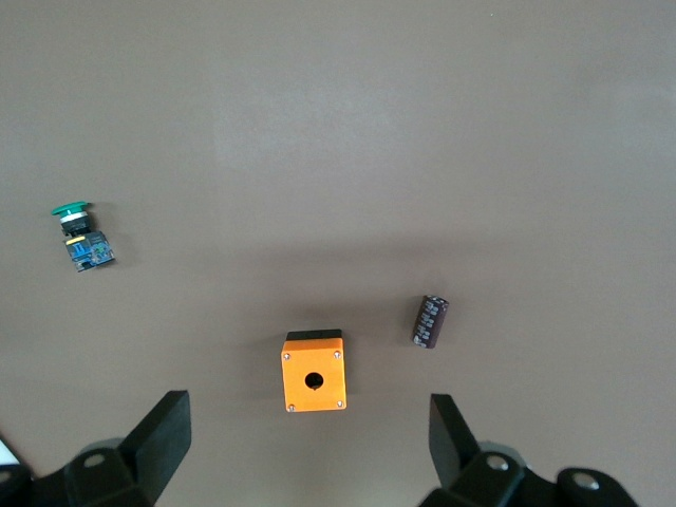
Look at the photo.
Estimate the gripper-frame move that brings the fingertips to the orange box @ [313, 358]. 1.8cm left; 9.6cm down; 30.2cm forward
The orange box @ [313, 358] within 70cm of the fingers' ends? yep
